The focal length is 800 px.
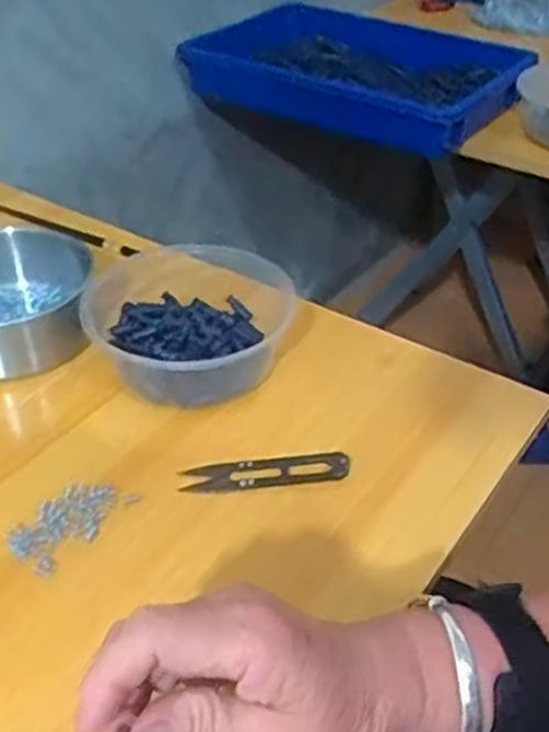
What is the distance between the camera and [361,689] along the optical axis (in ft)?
0.876

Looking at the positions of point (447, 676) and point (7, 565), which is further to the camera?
point (7, 565)

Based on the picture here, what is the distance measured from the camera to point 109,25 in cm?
80.0

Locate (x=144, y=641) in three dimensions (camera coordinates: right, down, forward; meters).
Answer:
(-0.041, 0.088, 0.251)

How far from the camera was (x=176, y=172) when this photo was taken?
95.0 centimetres

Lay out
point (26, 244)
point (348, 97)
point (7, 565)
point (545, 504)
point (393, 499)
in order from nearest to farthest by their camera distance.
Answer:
point (7, 565) → point (393, 499) → point (26, 244) → point (348, 97) → point (545, 504)

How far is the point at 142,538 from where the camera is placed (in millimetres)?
441

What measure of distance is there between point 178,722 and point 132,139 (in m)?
0.730

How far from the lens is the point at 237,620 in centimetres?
25.6

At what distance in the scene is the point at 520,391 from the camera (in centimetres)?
53.4

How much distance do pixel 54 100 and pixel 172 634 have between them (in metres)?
0.647

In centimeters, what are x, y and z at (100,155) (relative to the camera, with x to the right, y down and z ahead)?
(-18.0, -21.6, 84.7)

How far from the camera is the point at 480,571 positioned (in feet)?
3.488

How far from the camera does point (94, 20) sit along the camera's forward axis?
786 millimetres

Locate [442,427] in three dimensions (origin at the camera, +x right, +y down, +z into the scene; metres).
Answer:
(0.112, 0.041, 0.526)

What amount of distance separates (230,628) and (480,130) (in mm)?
649

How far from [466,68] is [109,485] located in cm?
60.5

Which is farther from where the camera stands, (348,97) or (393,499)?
(348,97)

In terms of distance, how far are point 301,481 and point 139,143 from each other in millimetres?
540

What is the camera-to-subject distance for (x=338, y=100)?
2.573 feet

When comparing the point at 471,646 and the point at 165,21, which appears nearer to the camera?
the point at 471,646

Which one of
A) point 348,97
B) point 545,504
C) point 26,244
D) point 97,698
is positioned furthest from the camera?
point 545,504

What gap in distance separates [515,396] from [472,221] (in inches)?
22.49
